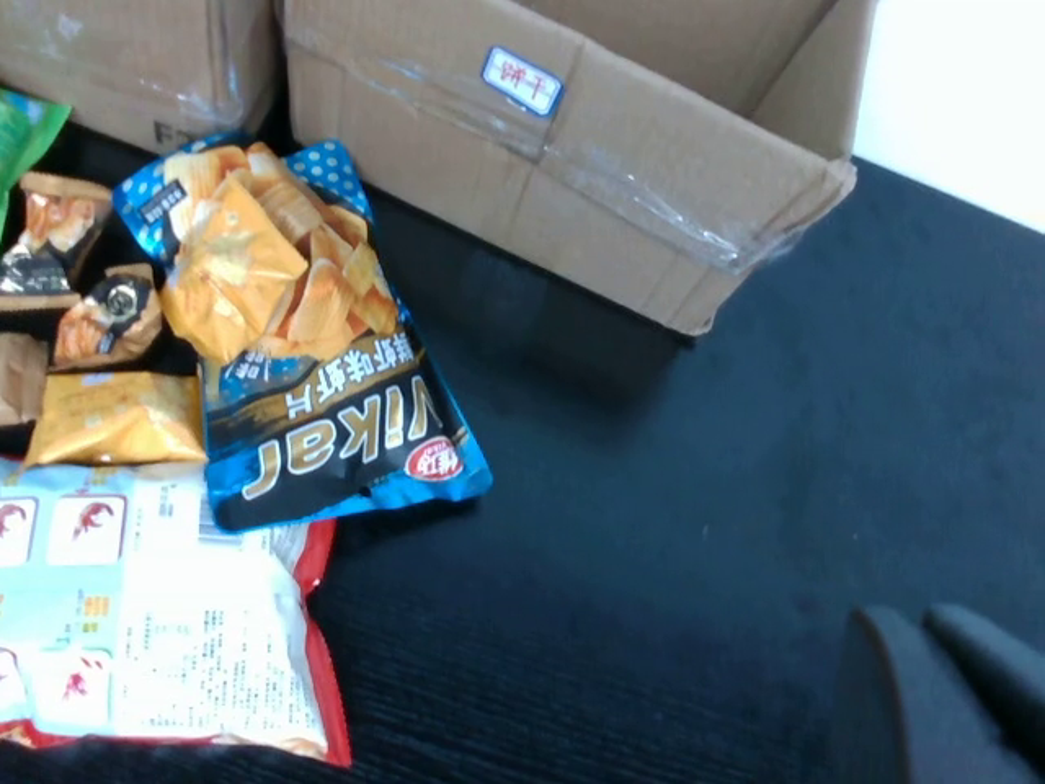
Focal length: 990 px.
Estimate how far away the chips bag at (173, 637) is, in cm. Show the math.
True size ~ 12.7 cm
Edge pixels: (171, 742), (178, 465)
Size in pixels = sqrt((178 - 171)**2 + (742 - 465)**2) = 277 px
Depth = focal length * true size / size in pixels = 990 * 12.7 / 277 = 45.4 cm
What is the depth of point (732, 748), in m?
0.534
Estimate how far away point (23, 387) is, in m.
0.501
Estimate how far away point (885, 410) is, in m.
0.645
